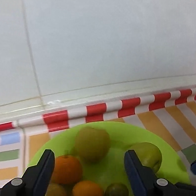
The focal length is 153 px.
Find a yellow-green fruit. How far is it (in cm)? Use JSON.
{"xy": [92, 144], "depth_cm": 19.7}
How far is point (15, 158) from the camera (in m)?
0.226
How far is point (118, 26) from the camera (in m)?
0.207
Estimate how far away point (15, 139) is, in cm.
25.5
